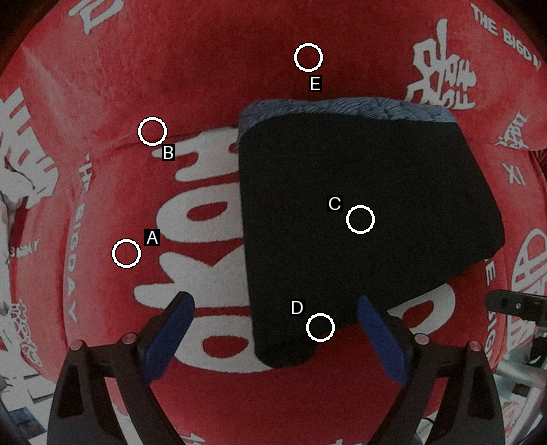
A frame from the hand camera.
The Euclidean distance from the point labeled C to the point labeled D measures 0.08 m.
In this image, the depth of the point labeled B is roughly 0.25 m.
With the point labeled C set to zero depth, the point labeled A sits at 0.07 m.
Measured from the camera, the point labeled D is 0.12 m away.
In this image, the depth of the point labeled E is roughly 0.18 m.
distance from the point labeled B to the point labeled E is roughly 0.22 m
